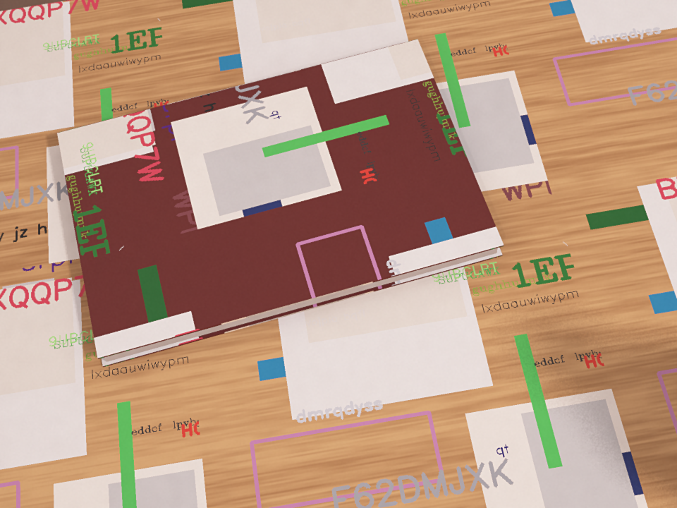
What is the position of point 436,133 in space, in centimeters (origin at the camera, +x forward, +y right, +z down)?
(48.6, 4.4, -5.5)

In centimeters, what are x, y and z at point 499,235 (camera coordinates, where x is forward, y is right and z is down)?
(45.7, 6.9, -0.8)

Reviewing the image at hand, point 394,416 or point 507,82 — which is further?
point 507,82

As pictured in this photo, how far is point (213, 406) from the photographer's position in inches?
17.20

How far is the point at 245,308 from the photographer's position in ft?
1.469

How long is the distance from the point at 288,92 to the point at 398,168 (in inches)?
2.67

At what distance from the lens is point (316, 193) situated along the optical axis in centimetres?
47.4

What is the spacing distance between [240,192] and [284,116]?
0.148ft

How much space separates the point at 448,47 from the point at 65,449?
25.9 centimetres

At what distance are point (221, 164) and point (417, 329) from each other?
0.118 metres

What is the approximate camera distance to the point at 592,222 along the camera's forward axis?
46.8 centimetres

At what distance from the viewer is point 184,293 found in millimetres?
453

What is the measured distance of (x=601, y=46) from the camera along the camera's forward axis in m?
0.516

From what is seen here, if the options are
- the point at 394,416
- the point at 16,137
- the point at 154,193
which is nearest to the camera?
the point at 394,416

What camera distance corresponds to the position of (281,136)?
0.490 meters

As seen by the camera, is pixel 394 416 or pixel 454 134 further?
pixel 454 134

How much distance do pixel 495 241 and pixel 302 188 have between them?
8.8 cm

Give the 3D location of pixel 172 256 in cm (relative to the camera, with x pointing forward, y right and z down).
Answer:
(46.3, -7.2, 0.1)

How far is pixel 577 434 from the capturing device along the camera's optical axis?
1.381ft

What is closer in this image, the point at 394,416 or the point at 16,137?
the point at 394,416

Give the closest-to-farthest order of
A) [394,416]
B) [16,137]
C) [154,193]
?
[394,416]
[154,193]
[16,137]

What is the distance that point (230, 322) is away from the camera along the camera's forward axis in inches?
17.71

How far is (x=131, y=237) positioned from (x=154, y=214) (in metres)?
0.015
